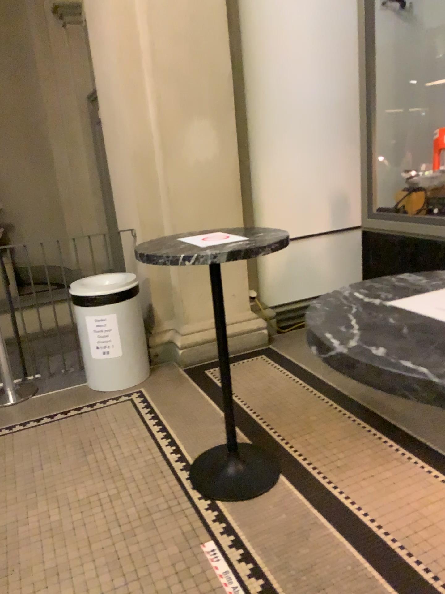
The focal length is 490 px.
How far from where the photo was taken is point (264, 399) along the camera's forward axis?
299cm

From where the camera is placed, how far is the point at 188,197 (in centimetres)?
342

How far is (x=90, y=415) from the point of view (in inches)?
118

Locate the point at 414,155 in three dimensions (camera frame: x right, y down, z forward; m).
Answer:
(1.78, -1.24, 4.48)

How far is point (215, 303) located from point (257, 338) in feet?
5.03

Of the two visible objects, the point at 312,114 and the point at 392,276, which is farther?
the point at 312,114

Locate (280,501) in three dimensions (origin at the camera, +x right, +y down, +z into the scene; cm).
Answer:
(25, 90, 208)

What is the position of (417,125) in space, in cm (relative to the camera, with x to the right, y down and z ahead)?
(178, -150, 444)

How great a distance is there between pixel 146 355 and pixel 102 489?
58.6 inches

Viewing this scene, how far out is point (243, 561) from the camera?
5.85 ft

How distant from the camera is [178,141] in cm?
330

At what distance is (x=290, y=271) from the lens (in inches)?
165

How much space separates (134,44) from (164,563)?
294 cm

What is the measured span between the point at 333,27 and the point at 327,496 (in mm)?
3549

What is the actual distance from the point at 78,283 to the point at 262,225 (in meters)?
1.58

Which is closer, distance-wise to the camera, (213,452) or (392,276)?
(392,276)

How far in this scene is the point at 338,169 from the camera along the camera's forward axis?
4.20 m

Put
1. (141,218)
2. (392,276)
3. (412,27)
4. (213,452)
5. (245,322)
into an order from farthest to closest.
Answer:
(412,27)
(245,322)
(141,218)
(213,452)
(392,276)

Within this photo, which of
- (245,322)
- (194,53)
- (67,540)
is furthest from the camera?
(245,322)

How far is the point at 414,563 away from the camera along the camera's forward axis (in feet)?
5.61

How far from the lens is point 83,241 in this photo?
3.60 metres

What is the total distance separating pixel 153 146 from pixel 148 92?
0.33 metres

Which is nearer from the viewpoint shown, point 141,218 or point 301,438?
point 301,438
